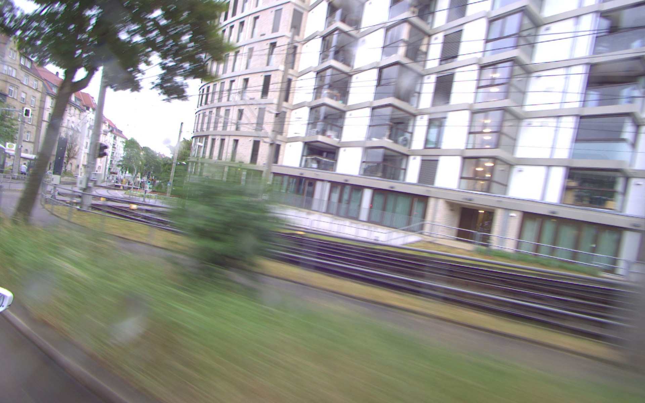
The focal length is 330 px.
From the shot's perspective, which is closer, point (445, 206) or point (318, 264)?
point (318, 264)

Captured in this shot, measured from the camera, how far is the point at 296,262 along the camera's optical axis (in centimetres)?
887

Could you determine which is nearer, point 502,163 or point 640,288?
point 640,288

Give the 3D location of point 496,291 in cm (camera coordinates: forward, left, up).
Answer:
(886, -462, -209)

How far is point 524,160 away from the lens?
20.6 metres

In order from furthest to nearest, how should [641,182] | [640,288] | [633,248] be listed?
[641,182]
[633,248]
[640,288]

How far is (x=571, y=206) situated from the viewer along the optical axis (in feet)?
59.0

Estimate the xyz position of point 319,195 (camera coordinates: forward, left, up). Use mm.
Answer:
(25737, 371, 1135)

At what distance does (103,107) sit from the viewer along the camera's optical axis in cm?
1318

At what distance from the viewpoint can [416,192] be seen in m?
21.8

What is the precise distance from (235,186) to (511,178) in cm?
2189

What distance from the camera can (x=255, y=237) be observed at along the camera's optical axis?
12.2ft

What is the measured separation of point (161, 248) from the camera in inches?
280

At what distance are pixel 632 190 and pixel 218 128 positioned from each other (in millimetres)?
33048

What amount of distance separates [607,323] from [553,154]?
16210 millimetres

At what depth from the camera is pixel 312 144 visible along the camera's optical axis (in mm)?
28549

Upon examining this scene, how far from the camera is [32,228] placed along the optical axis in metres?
4.84

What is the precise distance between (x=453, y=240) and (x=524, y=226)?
13.0 feet

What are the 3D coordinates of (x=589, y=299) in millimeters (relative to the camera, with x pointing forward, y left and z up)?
(8436, -6757, -2187)

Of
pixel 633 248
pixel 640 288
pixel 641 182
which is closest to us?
pixel 640 288

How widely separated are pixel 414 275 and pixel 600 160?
16168mm

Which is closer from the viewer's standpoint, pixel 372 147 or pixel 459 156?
pixel 459 156

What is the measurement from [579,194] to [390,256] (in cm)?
1493
